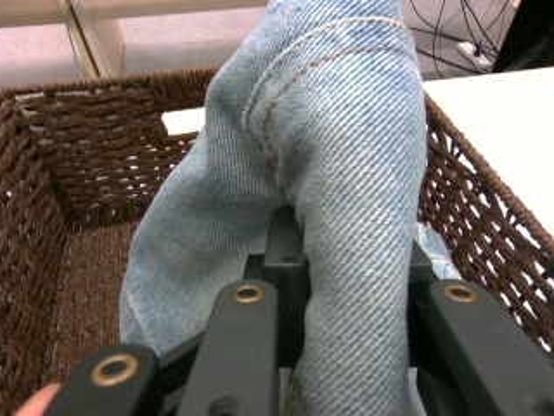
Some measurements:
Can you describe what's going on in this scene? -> A black gripper is at a piece of light blue denim with pale stitching, over a brown woven basket. The basket is next to a white surface, and some dark cables are visible in the background. A bit of a fingertip shows at the lower left edge.
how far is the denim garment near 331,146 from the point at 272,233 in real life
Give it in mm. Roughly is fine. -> 27
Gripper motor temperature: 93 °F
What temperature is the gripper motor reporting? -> 93 °F
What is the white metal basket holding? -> The basket is actually brown and woven, and there is light blue denim in it.
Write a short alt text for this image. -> Black gripper jaws around a fold of faded blue denim above a brown woven basket.
